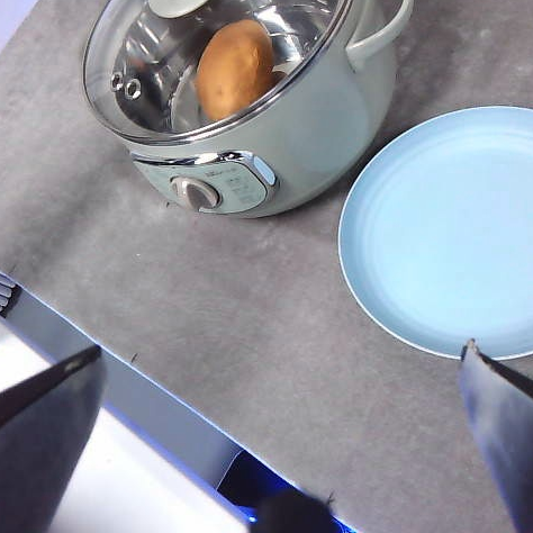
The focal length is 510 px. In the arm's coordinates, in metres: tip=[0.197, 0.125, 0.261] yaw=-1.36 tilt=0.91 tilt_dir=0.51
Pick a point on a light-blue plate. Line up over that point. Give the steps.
Light-blue plate: at (489, 229)
Where the gripper would land: (412, 465)
Gap right in the image ≈ 0.076 m
Gap up in the image ≈ 0.161 m
Image right, in the arm's axes = (cos(yaw), sin(yaw)) = (cos(-1.36), sin(-1.36)) = (0.209, -0.978)
Image up, in the arm's axes = (-sin(yaw), cos(yaw)) = (0.978, 0.209)
Move = gap right * image right + gap up * image up = 0.076 * (0.209, -0.978) + 0.161 * (0.978, 0.209) = (0.173, -0.041) m
Goal = tip + move = (0.197, 0.125) + (0.173, -0.041) = (0.370, 0.084) m
Distance to move = sqrt(0.173^2 + (-0.041)^2) = 0.178 m
Lined up before moving (within 0.02 m)? 0.178 >= 0.02, so no
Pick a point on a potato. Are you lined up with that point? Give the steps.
Potato: at (233, 69)
Where the gripper would land: (412, 465)
Gap right in the image ≈ -0.096 m
Gap up in the image ≈ 0.292 m
Image right, in the arm's axes = (cos(yaw), sin(yaw)) = (cos(-1.36), sin(-1.36)) = (0.209, -0.978)
Image up, in the arm's axes = (-sin(yaw), cos(yaw)) = (0.978, 0.209)
Move = gap right * image right + gap up * image up = -0.096 * (0.209, -0.978) + 0.292 * (0.978, 0.209) = (0.266, 0.155) m
Goal = tip + move = (0.197, 0.125) + (0.266, 0.155) = (0.463, 0.280) m
Distance to move = sqrt(0.266^2 + 0.155^2) = 0.308 m
Lined up (within 0.02 m)? 0.308 >= 0.02, so no
